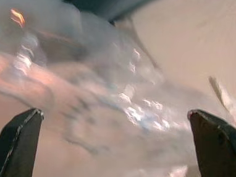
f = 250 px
**Question:** Please report the distance between the lens and the spot at pixel x=217, y=20. I need it in m.
**Answer:** 0.798 m

**Question:** Is distance camera to the spot at pixel x=210, y=136 smaller than 0.06 m? Yes or no?
**Answer:** no

**Question:** Determine whether the spot at pixel x=232, y=176 is located at a distance greater than 0.18 m from the camera. Yes or no?
**Answer:** no

